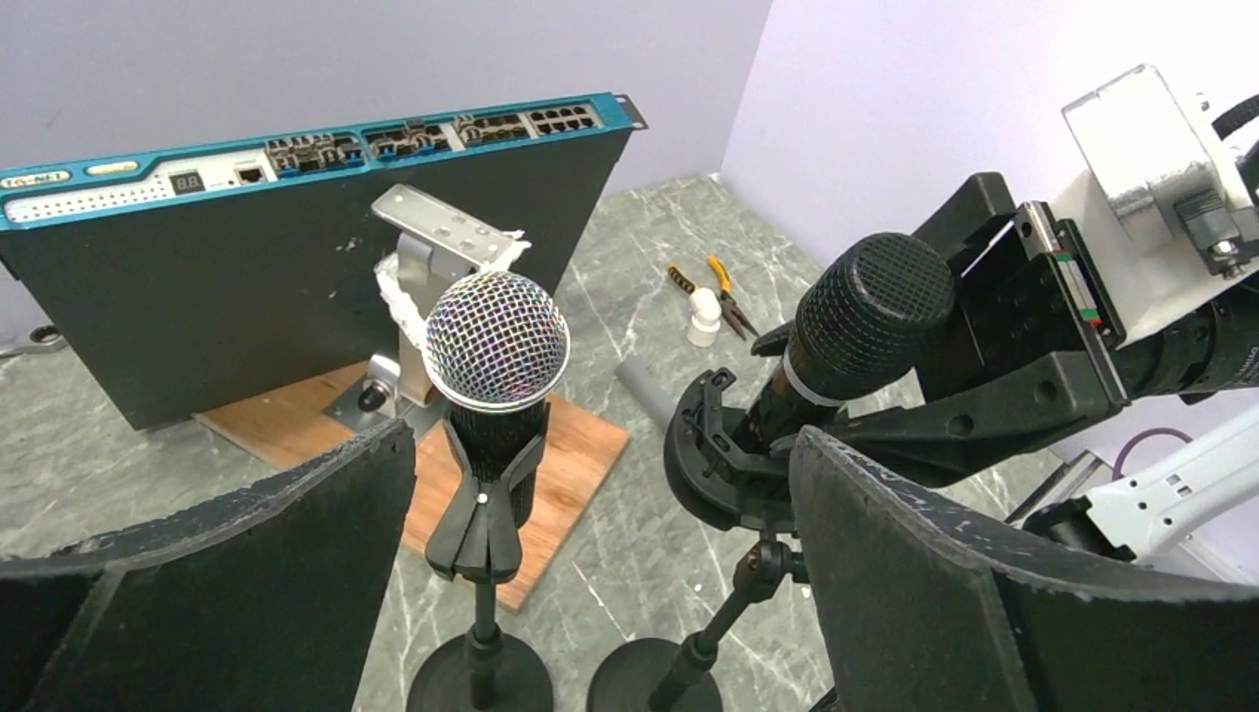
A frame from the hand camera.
Q1. If the microphone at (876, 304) were slid sideways to the nearer side edge of the photo, which edge would it reach, right or left?
A1. right

Q2. If this photo were printed on thin paper and viewed from the back against a light, which side would the microphone be on, right or left?
A2. left

